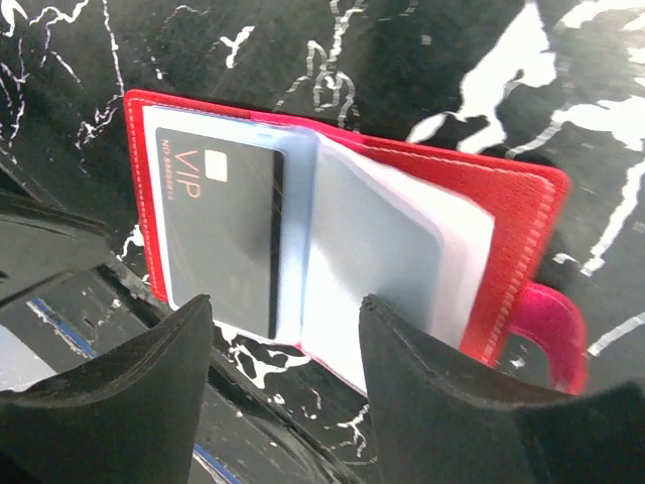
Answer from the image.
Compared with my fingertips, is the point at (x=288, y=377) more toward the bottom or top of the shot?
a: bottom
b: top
a
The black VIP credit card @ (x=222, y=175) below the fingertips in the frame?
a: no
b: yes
a
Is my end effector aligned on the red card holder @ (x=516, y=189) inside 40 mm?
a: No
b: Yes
a
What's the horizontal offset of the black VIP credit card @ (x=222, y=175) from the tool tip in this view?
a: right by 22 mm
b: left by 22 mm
b
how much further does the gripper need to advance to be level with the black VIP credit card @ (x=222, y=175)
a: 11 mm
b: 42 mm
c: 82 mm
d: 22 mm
b
